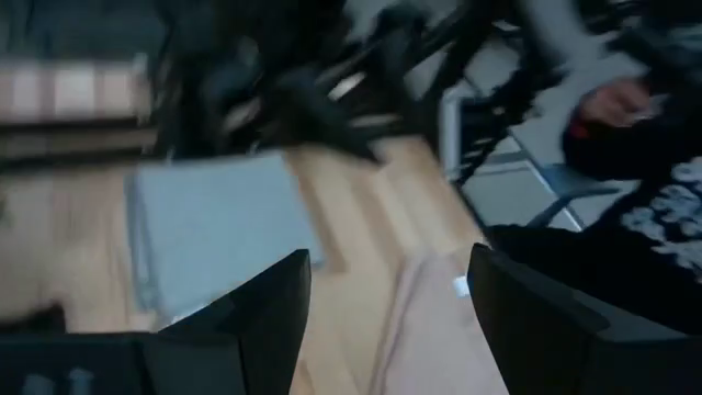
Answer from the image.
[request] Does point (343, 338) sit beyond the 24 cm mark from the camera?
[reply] yes
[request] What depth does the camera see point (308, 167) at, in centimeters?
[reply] Approximately 52.1 cm.
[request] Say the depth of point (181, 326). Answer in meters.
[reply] Point (181, 326) sits about 0.062 m away.
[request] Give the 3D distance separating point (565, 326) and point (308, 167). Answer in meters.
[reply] Estimated: 0.476 m.
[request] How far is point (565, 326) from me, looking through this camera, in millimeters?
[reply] Maybe 63 mm.
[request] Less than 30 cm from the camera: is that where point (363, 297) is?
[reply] no
